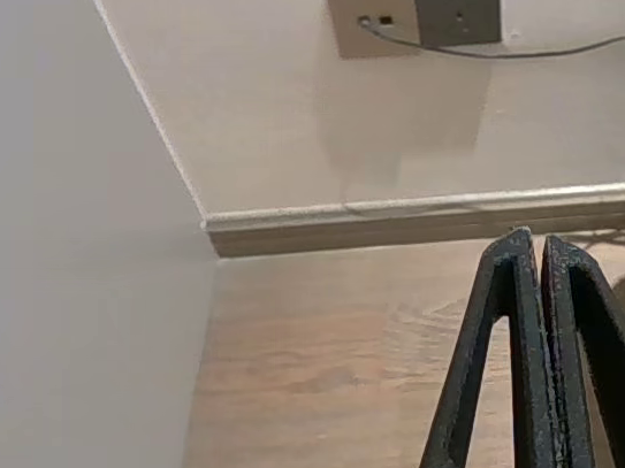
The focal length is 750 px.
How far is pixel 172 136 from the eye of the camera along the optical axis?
917mm

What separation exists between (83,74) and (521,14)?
0.421 metres

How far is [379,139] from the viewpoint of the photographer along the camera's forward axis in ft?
2.927

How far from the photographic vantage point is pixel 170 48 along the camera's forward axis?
0.822 meters

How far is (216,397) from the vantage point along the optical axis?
922mm

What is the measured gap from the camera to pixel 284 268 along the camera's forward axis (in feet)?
3.370

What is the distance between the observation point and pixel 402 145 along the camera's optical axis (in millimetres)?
895

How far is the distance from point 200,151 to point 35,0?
28.2 centimetres

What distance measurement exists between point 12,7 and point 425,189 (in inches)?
19.34

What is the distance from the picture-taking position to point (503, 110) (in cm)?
84.1

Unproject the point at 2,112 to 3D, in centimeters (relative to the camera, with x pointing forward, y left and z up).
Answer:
(62.1, 22.2, 8.9)

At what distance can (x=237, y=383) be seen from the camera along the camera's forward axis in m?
0.928

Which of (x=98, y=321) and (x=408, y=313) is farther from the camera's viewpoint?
(x=408, y=313)

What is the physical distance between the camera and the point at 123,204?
31.41 inches

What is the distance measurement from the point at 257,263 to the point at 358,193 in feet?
0.577

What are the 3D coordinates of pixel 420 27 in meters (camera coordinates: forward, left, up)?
(0.767, -0.112, 0.211)

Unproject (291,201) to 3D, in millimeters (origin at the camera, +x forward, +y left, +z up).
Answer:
(988, 21, 40)

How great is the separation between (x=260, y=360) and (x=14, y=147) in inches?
16.37

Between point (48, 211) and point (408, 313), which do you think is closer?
point (48, 211)

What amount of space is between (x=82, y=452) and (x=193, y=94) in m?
0.393
